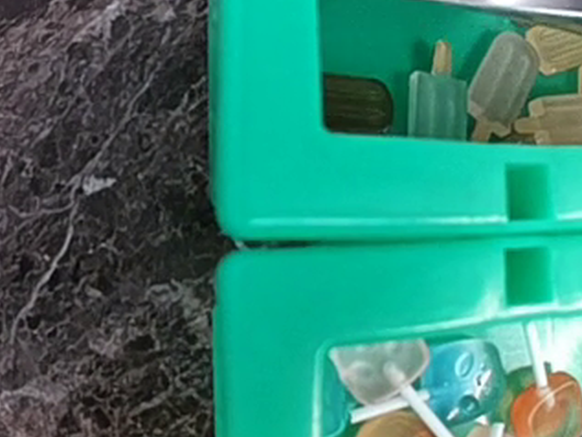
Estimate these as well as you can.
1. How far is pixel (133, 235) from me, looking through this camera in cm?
16.4 centimetres.
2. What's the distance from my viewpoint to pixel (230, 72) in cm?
6.2 centimetres.
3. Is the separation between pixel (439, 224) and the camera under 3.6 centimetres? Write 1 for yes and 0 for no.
0
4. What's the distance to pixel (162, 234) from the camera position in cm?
16.6 centimetres.
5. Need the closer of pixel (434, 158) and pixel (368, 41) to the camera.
Pixel (434, 158).
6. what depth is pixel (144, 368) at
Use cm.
16.1 centimetres.
